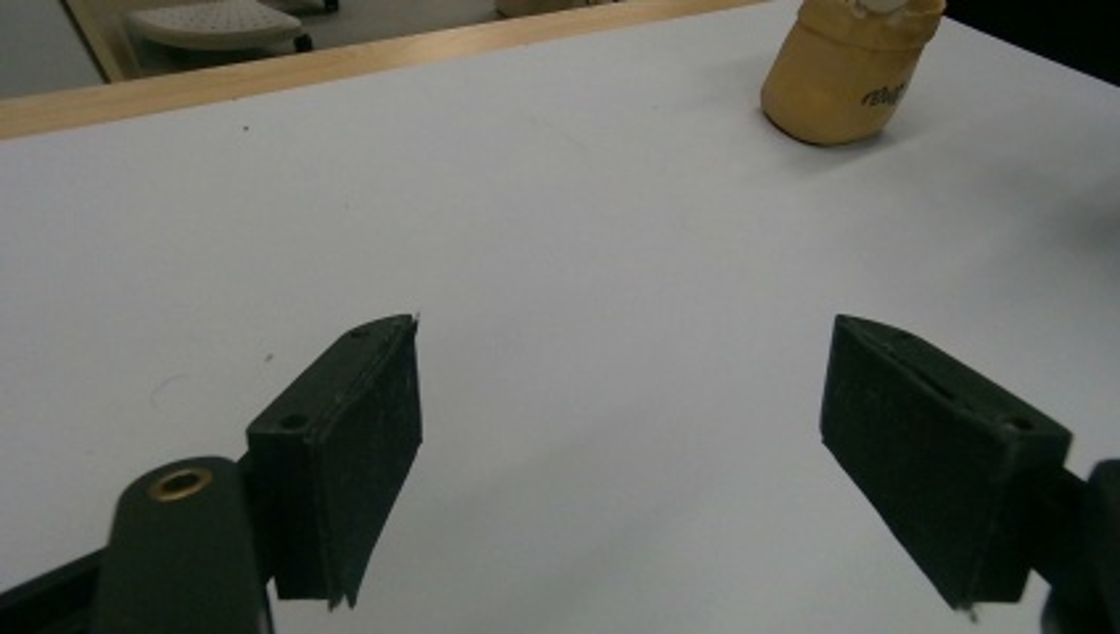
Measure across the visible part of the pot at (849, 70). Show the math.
Actual size ~ 7.6 cm
Opposite edges: (791, 30), (907, 88)
Size in the image = sqrt((907 - 791)**2 + (88 - 30)**2) = 130 px
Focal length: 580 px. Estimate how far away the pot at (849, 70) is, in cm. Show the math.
Distance from the camera = focal length * actual size / size in the image = 580 * 7.6 / 130 = 33.9 cm
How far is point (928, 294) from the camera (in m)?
0.268
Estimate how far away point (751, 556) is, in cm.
17.9
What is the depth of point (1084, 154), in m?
0.367
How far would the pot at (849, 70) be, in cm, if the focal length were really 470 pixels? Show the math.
Distance from the camera = focal length * actual size / size in the image = 470 * 7.6 / 130 = 27.5 cm
